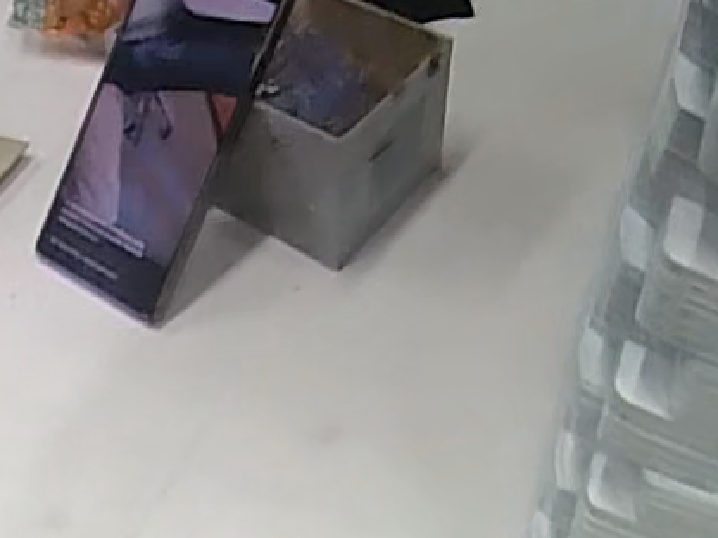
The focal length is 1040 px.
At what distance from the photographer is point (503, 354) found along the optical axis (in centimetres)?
47.2

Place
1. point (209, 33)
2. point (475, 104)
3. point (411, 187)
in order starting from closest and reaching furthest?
1. point (209, 33)
2. point (411, 187)
3. point (475, 104)

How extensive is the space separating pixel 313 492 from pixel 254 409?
4.4 cm

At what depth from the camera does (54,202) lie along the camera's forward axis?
479 millimetres

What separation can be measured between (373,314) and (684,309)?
10.21 inches

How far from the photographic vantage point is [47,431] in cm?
42.7

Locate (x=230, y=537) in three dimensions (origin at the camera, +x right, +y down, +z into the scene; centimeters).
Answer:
(-4.8, 10.0, 39.4)

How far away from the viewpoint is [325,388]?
1.461 ft

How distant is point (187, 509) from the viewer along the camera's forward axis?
1.313 feet

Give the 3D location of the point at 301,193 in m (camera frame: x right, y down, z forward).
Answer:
(-0.026, -0.034, 0.468)

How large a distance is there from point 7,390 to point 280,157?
15.2 centimetres

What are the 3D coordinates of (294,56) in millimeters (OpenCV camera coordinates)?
(-30, -100, 480)

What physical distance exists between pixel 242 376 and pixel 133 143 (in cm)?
11.7

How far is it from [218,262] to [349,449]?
0.377 feet

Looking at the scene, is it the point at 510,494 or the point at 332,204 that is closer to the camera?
the point at 510,494

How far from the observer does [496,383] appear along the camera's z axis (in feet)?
1.51

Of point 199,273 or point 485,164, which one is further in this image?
point 485,164

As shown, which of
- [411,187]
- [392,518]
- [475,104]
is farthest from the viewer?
[475,104]

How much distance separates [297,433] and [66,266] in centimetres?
13.9

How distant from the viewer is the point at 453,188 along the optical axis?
536 mm

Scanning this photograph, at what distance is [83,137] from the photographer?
1.544 ft

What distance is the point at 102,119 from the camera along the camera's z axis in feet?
1.53

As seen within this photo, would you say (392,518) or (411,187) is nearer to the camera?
(392,518)
